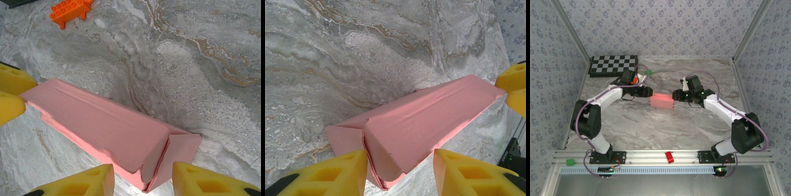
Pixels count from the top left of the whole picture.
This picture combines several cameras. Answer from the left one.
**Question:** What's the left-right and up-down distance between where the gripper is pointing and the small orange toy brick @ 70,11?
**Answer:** left 136 mm and up 97 mm

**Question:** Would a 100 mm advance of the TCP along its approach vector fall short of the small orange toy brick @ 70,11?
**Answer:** yes

